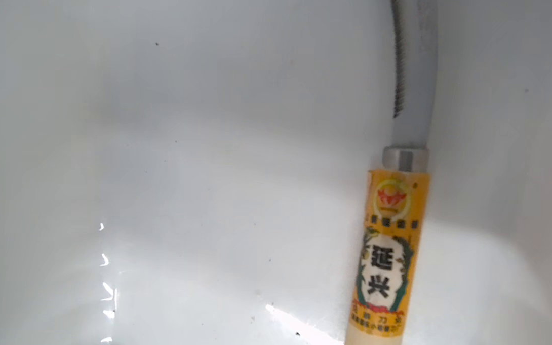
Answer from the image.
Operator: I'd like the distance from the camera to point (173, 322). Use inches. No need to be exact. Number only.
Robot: 7
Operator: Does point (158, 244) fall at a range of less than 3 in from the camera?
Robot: no
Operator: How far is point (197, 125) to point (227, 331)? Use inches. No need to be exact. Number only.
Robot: 4
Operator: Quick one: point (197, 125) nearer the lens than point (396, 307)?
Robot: no
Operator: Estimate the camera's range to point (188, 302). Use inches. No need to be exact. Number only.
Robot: 7
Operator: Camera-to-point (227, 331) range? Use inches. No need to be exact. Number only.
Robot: 7
